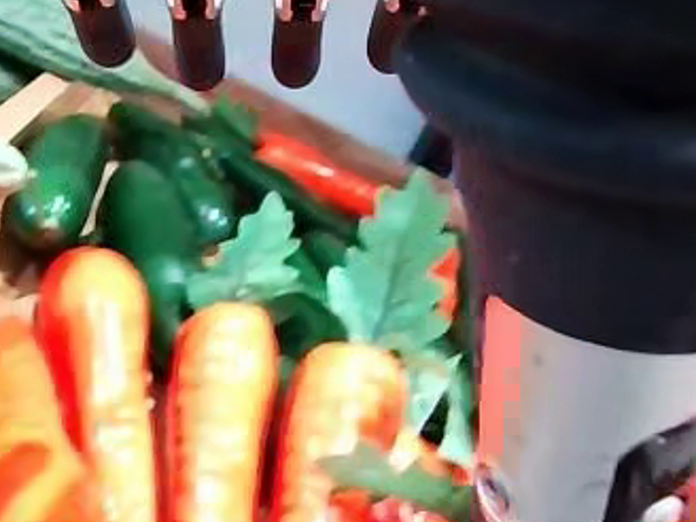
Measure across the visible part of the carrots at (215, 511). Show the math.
True span ≈ 3.1 cm
Edge pixels: (164, 505), (254, 516)
Span in pixels = √((254 - 164)² + (516 - 505)²) = 91 px
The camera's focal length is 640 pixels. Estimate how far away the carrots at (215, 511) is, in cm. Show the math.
Distance = focal length × true span / span in pixels = 640 × 3.1 / 91 = 21.8 cm
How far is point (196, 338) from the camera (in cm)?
25.7
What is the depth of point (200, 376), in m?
0.245
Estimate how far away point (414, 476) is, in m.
0.205
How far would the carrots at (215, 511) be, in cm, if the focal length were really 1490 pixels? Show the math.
Distance = focal length × true span / span in pixels = 1490 × 3.1 / 91 = 50.8 cm
